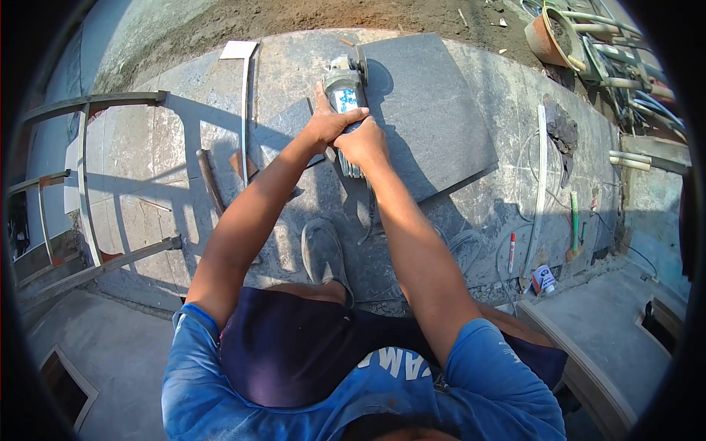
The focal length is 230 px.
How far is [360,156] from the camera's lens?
1.102ft

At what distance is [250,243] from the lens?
300 mm

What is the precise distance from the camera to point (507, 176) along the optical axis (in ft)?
1.92

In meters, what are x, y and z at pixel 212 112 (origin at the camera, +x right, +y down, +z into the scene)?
(-0.389, -0.311, 0.482)

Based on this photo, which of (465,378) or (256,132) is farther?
(256,132)

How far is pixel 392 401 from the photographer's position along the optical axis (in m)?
0.18

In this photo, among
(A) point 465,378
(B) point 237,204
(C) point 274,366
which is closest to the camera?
(C) point 274,366

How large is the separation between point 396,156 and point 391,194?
18.9cm

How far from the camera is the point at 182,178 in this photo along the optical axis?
52.1 centimetres

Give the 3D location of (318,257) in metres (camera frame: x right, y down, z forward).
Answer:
(-0.084, 0.079, 0.547)

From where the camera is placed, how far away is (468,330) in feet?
0.72

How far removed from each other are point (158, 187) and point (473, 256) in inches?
39.41

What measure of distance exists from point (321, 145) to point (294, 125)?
200 millimetres

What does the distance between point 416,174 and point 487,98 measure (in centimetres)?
39.2

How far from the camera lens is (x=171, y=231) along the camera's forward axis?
55.4 centimetres

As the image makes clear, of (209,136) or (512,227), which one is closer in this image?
(209,136)

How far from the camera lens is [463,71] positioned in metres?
0.50

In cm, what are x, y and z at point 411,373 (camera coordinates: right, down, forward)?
(7.3, 18.5, 23.2)

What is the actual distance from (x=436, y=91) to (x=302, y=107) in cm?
32.8

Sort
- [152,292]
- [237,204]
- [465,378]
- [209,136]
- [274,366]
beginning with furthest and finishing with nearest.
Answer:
[152,292]
[209,136]
[237,204]
[465,378]
[274,366]

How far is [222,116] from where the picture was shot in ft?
1.60

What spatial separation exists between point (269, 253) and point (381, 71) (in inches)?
21.49
